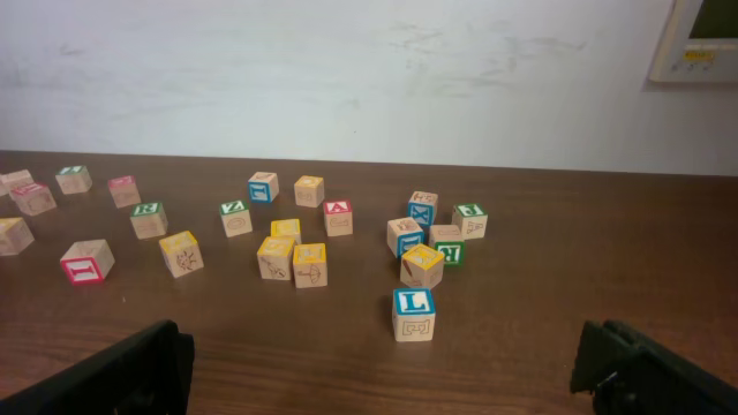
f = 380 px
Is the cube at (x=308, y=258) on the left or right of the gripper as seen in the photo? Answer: left
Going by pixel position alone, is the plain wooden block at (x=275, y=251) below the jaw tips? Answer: no
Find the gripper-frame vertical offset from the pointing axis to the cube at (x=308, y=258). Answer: 121 mm down
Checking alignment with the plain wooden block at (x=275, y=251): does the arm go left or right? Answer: left
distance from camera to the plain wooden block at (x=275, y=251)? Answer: 365 mm
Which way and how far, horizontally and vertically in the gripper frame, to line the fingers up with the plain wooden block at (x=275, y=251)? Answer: 90 mm to the left; 121 mm down
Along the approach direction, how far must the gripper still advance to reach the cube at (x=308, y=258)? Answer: 230 mm
